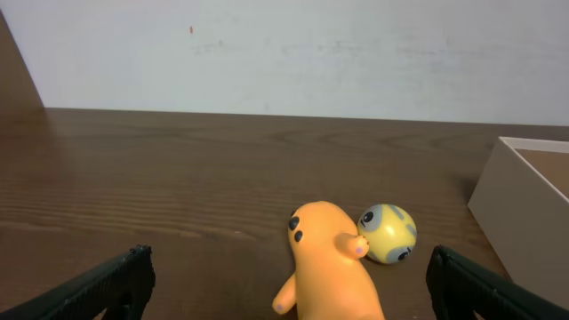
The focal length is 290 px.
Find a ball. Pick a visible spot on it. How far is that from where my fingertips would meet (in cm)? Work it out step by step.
Where the fingertips would meet: pixel (283, 262), depth ≈ 9.5 cm
Ball: pixel (388, 233), depth ≈ 26.9 cm
Forward = object depth − fingertip depth = 26.9 − 9.5 = 17.4 cm
Right of the fingertips ≈ 9.5 cm
Down from the fingertips ≈ 3.4 cm
Straight-line distance = √(forward² + right² + down²) = √(17.4² + 9.5² + 3.4²) = 20.1 cm
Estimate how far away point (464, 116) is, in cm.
60.9
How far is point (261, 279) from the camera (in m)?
0.279
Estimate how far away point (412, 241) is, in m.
0.273
